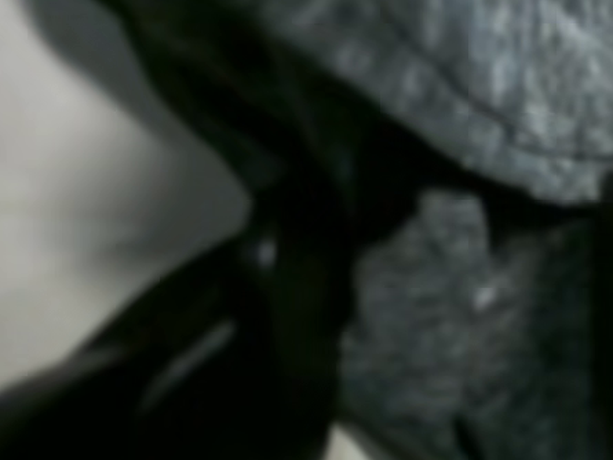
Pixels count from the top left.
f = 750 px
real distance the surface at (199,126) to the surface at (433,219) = 3.8 centimetres
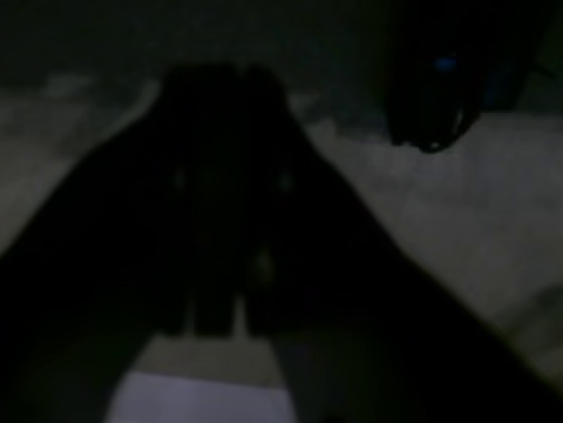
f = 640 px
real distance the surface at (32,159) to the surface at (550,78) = 54.1 centimetres
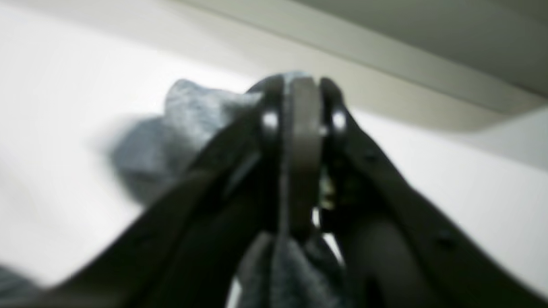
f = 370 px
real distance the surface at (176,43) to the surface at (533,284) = 43.5 centimetres
